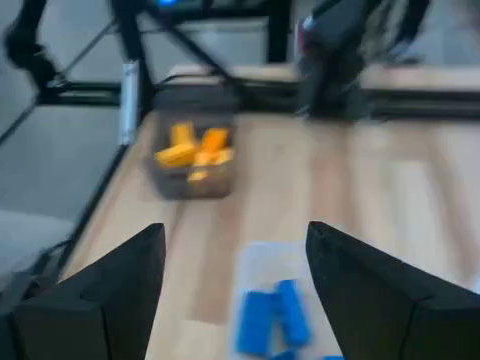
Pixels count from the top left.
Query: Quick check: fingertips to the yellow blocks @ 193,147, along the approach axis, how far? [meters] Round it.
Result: about 0.41 meters
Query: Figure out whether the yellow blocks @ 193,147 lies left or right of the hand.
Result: left
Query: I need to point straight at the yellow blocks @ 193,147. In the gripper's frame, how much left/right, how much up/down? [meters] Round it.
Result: left 0.03 meters, then down 0.08 meters
